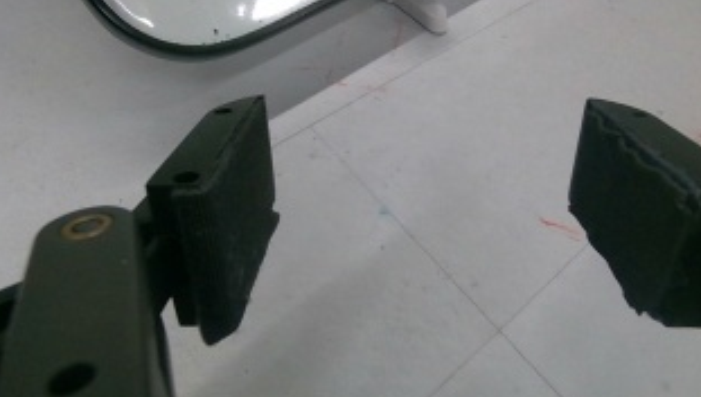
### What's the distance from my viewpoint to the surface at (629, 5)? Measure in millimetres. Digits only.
216

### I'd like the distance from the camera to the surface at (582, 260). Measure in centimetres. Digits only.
14.9

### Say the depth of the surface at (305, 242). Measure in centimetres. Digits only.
15.2

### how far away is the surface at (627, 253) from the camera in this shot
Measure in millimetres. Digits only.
87

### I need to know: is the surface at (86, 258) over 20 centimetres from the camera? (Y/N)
N

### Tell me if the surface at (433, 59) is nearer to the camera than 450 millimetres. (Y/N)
Y

